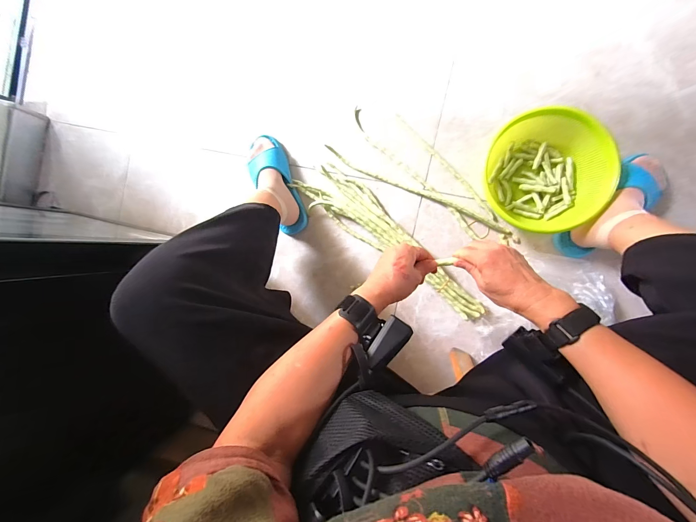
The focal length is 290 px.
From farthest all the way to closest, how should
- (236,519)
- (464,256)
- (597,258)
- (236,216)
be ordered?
(597,258) → (236,216) → (464,256) → (236,519)

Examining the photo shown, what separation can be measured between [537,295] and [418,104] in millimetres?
521

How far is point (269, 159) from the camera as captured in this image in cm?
68.5

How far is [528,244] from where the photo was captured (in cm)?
65.0

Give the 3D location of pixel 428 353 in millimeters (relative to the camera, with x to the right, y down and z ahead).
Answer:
(190, 217, 688)

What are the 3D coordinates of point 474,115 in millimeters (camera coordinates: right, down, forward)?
(287, -330, 664)

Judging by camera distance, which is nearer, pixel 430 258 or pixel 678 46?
pixel 430 258

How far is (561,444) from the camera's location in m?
0.301

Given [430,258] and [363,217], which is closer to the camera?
[430,258]

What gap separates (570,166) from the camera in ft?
2.040

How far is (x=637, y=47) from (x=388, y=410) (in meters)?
0.879

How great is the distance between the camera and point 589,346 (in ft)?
0.995

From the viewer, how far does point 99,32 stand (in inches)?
34.81

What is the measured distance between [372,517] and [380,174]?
0.634 metres

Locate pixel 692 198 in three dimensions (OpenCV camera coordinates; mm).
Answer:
(747, -135, 635)

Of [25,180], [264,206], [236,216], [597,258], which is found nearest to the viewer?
[236,216]

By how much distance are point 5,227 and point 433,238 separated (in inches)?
43.81

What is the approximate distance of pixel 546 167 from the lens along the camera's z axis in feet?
2.051

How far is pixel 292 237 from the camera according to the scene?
746 millimetres

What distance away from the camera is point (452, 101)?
66.7cm

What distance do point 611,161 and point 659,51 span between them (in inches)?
11.39

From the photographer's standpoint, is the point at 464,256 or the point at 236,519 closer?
the point at 236,519

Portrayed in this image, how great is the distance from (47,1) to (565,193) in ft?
4.788
